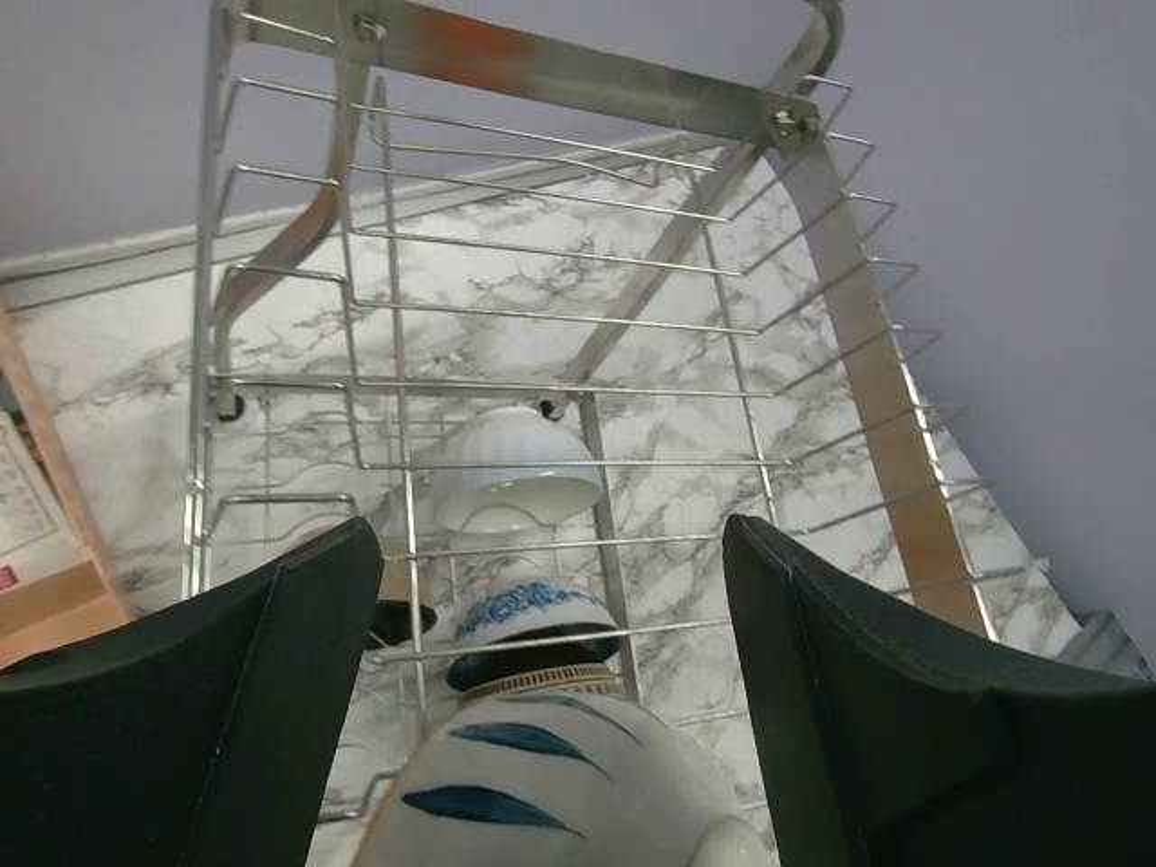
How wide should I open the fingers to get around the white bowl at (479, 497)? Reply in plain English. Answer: The white bowl at (479, 497): about 0.108 m.
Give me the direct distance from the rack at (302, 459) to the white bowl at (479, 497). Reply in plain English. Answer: roughly 0.160 m
